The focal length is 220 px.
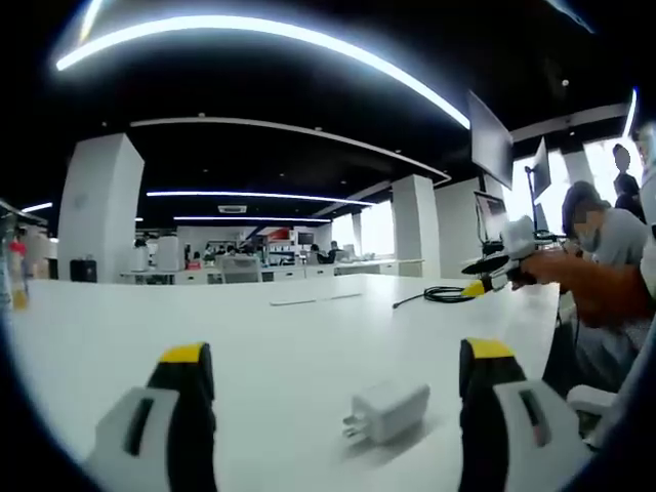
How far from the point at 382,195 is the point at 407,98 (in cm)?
367.6

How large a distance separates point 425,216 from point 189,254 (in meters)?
6.46

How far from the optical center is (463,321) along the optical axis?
1.044ft

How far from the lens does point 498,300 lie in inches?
15.31

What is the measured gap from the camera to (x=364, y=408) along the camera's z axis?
0.11m

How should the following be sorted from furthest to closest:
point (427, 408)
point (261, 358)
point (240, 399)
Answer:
point (261, 358) > point (240, 399) > point (427, 408)

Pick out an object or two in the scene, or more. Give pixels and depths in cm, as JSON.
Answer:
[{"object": "white table", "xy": [287, 349], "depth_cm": 28.1}, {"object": "charger adapter", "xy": [386, 411], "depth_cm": 9.8}]

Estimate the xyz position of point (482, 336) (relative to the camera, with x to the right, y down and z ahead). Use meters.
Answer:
(0.216, 0.133, 0.238)

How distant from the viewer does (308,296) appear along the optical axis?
0.68m

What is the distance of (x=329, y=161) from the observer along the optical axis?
13.132 feet

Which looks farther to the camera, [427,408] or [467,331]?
[467,331]

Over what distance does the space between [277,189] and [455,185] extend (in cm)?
452.1

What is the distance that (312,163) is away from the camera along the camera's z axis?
4010 millimetres

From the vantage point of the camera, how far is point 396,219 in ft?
16.45

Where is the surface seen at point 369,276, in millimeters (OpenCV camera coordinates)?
(206, 176, 1208)

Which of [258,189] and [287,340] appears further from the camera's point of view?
[258,189]

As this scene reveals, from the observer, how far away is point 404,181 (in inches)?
185.70

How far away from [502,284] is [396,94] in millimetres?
2790
